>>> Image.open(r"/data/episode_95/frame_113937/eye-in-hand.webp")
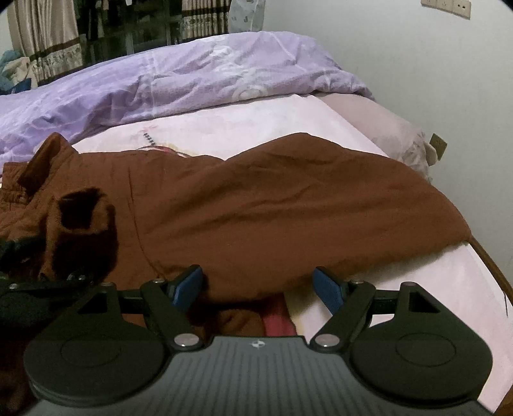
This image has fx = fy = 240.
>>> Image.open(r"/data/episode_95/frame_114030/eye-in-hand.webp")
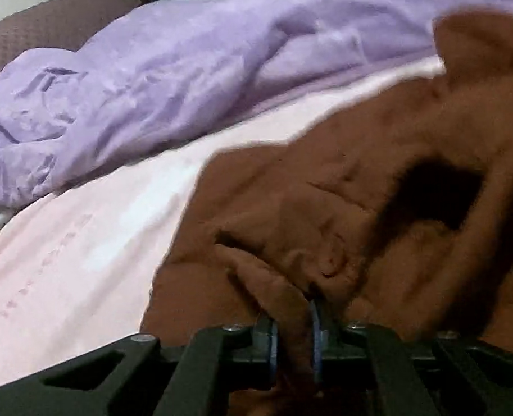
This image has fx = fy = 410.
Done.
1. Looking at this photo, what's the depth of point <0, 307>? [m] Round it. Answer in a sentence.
The camera is 0.39m from point <0, 307>.
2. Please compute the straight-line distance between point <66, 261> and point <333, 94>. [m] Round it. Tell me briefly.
Approximately 0.32m.
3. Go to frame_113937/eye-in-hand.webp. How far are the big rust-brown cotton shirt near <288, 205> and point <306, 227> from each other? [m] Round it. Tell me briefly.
~0.03m
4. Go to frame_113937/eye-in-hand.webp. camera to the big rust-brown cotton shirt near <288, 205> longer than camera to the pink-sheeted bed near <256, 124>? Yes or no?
no
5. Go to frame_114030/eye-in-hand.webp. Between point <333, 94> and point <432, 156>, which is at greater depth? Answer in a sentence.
Point <333, 94> is deeper.
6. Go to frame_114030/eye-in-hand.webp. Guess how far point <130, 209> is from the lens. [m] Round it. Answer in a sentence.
It's 0.42m away.
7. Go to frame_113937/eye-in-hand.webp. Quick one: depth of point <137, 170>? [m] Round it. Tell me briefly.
Looks like 0.26m.
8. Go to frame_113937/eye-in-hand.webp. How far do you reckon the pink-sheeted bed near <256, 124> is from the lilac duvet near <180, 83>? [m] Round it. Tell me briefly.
Close to 0.20m.
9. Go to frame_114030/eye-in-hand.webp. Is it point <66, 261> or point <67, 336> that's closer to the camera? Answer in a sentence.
Point <67, 336> sits closer.
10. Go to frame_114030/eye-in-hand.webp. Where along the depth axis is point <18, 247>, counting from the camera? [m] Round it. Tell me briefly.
Roughly 0.51m.
